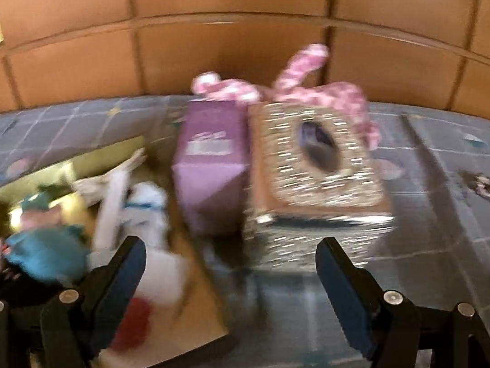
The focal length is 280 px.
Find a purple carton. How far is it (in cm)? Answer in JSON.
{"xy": [210, 160], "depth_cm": 23.2}
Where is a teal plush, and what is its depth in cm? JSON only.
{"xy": [48, 247], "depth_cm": 20.6}
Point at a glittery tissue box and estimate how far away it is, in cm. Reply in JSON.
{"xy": [313, 175], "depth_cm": 21.0}
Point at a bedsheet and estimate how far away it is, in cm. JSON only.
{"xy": [436, 256], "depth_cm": 25.3}
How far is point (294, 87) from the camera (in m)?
0.319
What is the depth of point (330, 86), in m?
0.335
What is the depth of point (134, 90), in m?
0.568
